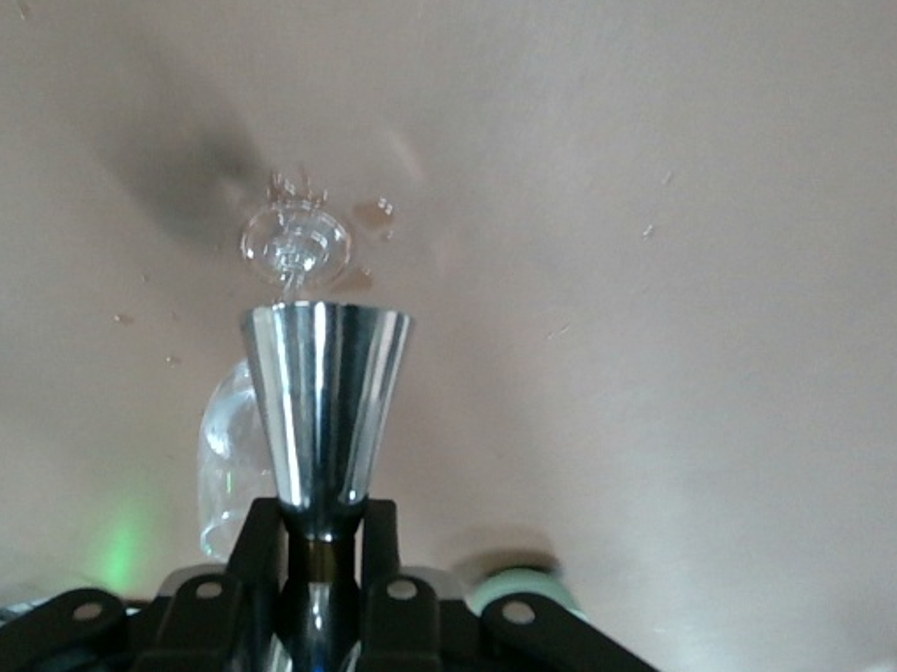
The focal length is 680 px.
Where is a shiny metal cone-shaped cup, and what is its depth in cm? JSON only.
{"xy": [326, 361], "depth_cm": 14.5}
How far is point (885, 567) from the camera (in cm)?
80.1
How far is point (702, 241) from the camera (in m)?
0.431
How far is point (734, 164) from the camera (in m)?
0.389
